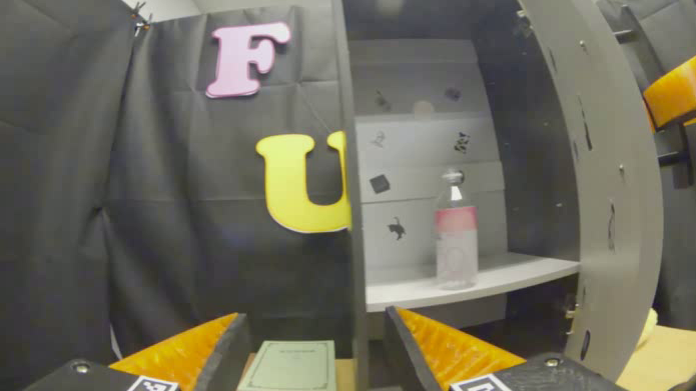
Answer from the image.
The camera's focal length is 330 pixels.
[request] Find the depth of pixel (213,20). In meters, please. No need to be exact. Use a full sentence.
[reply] Pixel (213,20) lies at roughly 1.00 m from the camera.
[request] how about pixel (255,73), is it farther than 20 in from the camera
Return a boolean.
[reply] True
